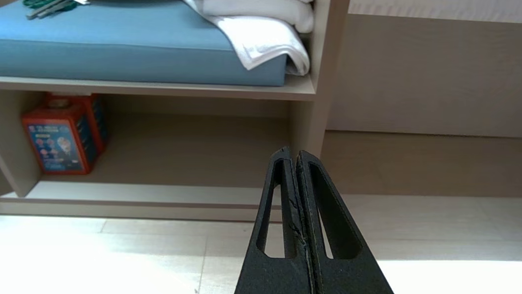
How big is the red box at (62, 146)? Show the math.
Real size ≈ 19.6 cm
Edges: (51, 109), (71, 174)
Size in pixels = sqrt((71 - 51)^2 + (174 - 109)^2) = 68 px
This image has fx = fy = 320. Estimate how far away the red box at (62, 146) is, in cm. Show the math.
Depth = focal length * real size / size in pixels = 320 * 19.6 / 68 = 92.2 cm
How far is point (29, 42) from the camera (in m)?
0.654
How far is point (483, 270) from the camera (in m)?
0.884
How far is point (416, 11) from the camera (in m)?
0.606
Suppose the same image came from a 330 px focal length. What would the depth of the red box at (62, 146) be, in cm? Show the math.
Depth = focal length * real size / size in pixels = 330 * 19.6 / 68 = 95.1 cm
